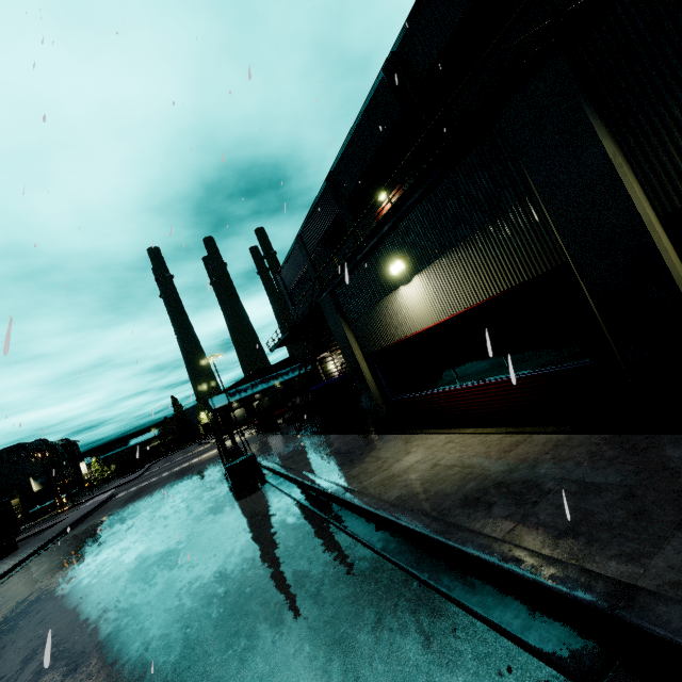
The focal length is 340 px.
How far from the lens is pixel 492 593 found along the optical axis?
10.6ft

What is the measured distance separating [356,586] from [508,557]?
203 cm

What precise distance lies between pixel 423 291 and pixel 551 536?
5438 millimetres

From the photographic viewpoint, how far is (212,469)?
2284cm

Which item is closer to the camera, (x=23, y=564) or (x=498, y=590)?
(x=498, y=590)

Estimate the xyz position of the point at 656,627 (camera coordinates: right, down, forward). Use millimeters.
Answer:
(2003, 1814, 2162)

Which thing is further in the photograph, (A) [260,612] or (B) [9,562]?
(B) [9,562]

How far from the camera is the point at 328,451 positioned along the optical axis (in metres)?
11.6

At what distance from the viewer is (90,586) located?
9000 millimetres

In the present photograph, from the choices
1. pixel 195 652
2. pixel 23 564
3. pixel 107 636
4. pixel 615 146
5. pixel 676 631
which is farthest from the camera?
pixel 23 564

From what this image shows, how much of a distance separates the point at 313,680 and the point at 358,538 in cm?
220

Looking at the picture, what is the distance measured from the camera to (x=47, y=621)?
7773mm

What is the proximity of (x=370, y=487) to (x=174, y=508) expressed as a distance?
12.1 metres

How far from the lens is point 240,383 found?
73.9 meters

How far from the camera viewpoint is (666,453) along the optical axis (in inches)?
152

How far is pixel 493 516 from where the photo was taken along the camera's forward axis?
407 cm

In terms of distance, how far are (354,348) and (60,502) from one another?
5911 cm

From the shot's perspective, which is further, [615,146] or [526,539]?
[615,146]

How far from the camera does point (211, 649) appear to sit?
4.31 metres

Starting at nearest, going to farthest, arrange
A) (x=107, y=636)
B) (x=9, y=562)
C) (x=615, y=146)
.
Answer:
(x=615, y=146) < (x=107, y=636) < (x=9, y=562)

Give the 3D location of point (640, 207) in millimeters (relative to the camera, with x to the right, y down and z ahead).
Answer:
(3536, -1576, 4020)

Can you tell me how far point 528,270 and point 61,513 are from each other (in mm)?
63459

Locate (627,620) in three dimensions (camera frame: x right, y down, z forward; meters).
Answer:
(1.92, 1.88, 2.29)
